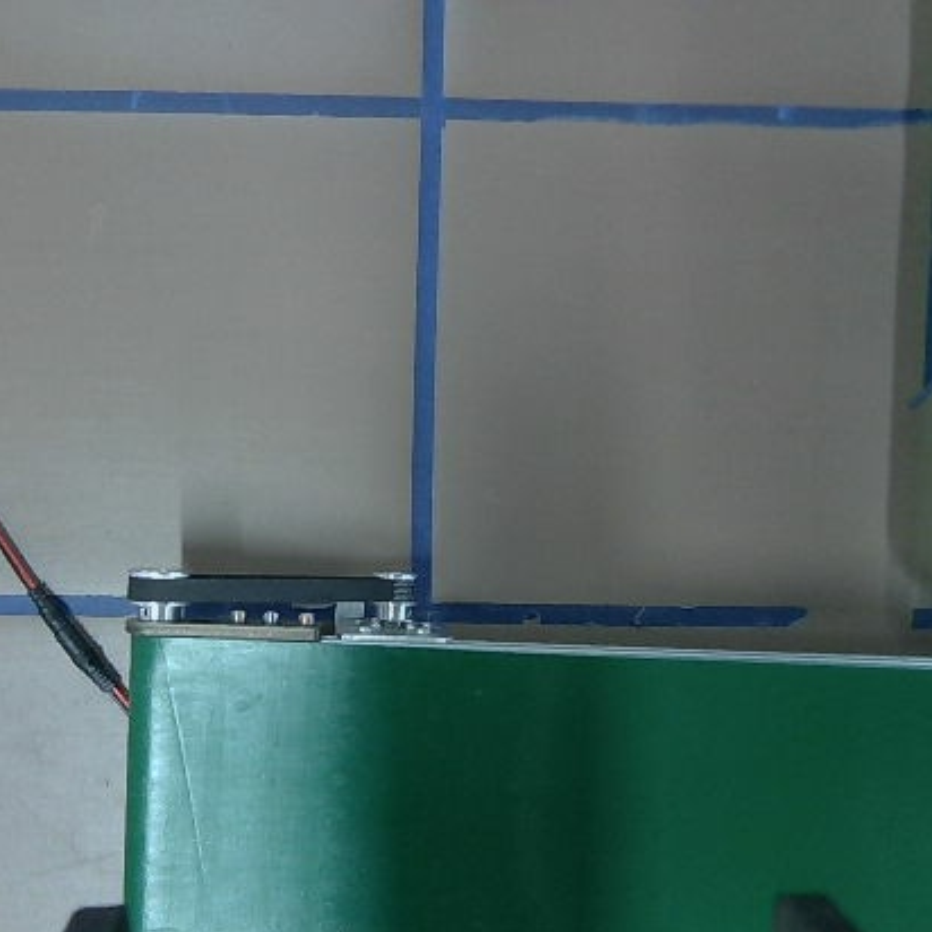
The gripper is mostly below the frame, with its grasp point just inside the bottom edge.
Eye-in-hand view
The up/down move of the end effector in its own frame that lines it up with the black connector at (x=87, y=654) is 3.3 cm down.
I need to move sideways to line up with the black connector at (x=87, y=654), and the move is 14.7 cm to the left.
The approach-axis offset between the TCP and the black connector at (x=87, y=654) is 34.0 cm.
